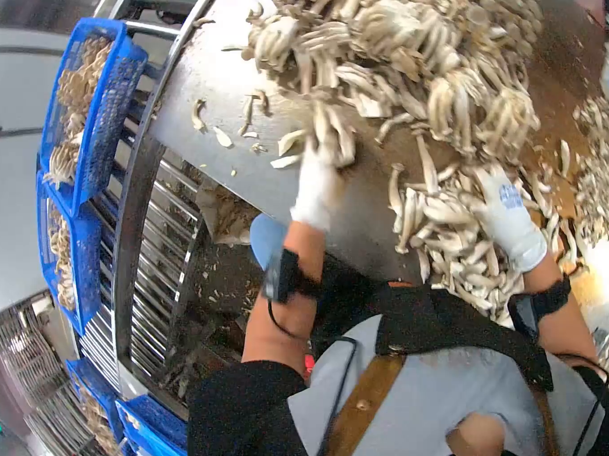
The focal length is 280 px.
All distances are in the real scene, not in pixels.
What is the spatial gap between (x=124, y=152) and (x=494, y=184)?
0.90 m

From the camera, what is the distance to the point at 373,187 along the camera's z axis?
499 mm

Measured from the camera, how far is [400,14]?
11.08 inches

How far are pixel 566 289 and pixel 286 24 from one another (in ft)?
2.00

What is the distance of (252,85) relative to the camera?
20.37 inches

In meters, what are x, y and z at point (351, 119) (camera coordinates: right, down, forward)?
(0.086, -0.206, 0.485)

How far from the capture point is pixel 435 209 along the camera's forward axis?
1.451 feet

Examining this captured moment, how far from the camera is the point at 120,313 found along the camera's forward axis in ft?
3.00

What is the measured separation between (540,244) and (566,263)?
0.955 ft

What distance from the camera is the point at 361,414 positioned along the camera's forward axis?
0.18m

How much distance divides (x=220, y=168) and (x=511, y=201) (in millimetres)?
561

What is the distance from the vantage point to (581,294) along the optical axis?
376 mm

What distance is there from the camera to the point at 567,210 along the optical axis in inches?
14.43

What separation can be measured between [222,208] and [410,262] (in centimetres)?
78.8

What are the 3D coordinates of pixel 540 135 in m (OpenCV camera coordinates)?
(0.450, -0.181, 0.361)

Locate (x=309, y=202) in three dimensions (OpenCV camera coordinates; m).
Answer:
(0.007, -0.037, 0.390)

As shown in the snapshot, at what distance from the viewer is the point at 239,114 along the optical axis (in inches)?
21.32

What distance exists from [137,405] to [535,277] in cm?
139.9
